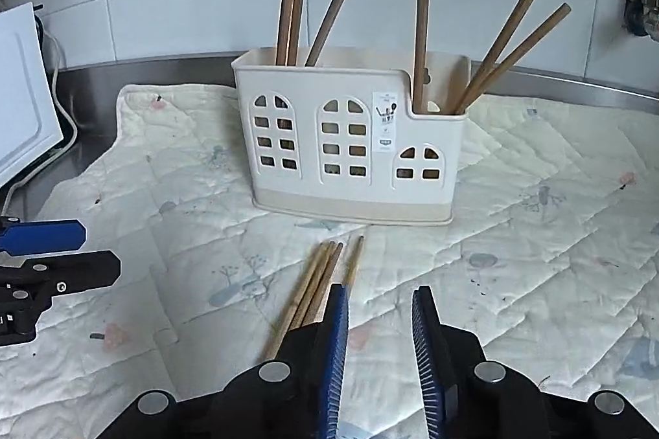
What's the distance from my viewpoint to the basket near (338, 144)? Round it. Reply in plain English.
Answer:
Its depth is about 32 cm.
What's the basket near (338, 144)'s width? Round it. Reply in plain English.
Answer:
About 19 cm, judging by the image.
